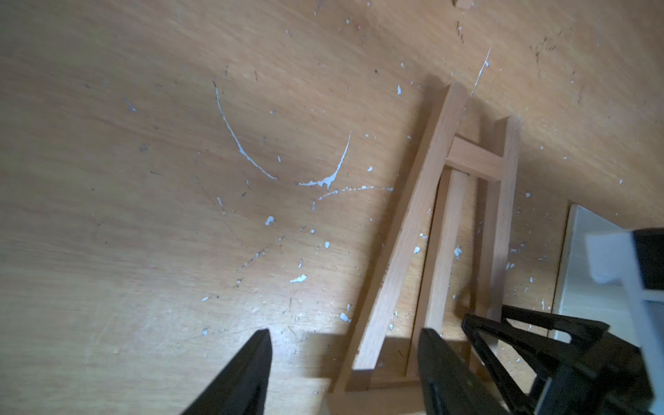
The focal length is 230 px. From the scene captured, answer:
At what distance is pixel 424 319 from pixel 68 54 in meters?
0.293

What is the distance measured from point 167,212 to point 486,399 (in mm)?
174

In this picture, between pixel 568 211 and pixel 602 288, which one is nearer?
pixel 568 211

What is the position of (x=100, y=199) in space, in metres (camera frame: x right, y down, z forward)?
(-0.137, -0.006, 0.133)

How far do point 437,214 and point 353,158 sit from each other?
96mm

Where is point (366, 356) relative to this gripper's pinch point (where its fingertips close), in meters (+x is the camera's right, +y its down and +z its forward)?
(0.021, 0.056, 0.084)

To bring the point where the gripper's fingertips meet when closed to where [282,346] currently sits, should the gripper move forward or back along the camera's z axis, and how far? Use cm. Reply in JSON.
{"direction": "forward", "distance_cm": 7.5}

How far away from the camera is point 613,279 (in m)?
0.331

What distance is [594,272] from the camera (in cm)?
31.2

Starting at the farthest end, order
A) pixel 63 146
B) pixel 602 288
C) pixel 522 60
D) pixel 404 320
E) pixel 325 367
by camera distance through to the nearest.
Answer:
pixel 602 288 > pixel 522 60 > pixel 404 320 > pixel 325 367 > pixel 63 146

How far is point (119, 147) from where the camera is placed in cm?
13.6

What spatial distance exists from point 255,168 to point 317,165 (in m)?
0.045

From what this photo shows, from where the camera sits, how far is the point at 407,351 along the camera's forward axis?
21.0 centimetres

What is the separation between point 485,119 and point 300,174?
0.201m

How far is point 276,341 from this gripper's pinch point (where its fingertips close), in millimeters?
95

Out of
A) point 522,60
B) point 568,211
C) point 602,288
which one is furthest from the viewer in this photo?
point 602,288

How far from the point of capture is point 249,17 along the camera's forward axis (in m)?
0.159

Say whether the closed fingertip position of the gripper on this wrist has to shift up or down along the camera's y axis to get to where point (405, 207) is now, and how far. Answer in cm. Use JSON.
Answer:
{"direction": "up", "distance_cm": 5.2}

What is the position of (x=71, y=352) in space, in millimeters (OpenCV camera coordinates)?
(-149, 74, 129)

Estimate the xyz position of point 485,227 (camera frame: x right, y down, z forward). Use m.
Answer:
(0.143, 0.016, 0.230)

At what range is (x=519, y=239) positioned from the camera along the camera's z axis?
0.261 metres

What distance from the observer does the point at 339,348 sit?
0.186 metres

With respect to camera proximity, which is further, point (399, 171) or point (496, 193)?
point (496, 193)

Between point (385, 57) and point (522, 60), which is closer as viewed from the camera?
point (385, 57)

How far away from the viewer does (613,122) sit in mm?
331

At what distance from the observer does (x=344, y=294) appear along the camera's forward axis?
187mm

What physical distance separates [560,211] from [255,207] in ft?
1.165
